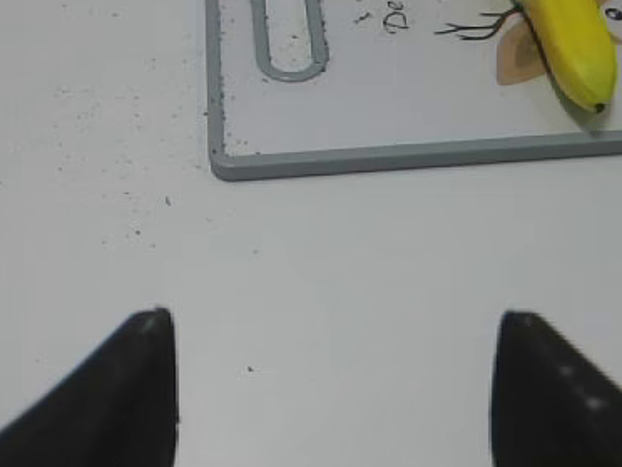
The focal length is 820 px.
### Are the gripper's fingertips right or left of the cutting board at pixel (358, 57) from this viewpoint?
left

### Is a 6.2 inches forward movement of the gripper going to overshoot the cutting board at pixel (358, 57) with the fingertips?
no

